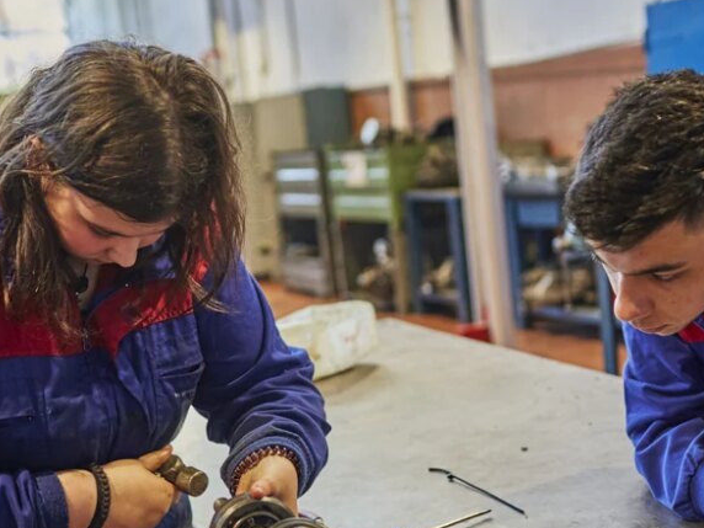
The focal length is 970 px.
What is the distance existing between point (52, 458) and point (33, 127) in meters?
0.35

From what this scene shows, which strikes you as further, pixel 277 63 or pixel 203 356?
pixel 277 63

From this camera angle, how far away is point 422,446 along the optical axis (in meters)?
1.52

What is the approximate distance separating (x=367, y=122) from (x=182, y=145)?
4359mm

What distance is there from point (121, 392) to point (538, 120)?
346 cm

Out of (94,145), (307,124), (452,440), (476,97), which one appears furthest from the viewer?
(307,124)

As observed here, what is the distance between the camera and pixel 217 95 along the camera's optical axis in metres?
1.00

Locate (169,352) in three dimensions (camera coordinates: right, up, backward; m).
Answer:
(-0.21, -0.10, -1.10)

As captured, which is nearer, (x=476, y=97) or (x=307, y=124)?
(x=476, y=97)

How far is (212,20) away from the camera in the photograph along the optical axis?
22.6 feet

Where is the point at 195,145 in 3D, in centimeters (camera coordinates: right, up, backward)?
(-15, 12, -96)

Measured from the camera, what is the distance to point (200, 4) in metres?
7.06

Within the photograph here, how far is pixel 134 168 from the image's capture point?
90cm

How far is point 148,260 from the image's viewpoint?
3.51 feet

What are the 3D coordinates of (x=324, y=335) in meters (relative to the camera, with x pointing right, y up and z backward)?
(-0.06, -0.14, -1.93)

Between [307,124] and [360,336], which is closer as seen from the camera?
[360,336]

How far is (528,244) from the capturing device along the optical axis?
13.7 feet

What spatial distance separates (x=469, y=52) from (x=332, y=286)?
9.08ft

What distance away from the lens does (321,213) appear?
17.0ft

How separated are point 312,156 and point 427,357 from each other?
10.5ft

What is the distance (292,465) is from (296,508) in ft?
0.16

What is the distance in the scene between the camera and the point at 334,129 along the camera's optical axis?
18.7 ft

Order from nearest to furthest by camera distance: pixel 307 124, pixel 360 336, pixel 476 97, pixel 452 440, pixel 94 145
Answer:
pixel 94 145 < pixel 452 440 < pixel 360 336 < pixel 476 97 < pixel 307 124
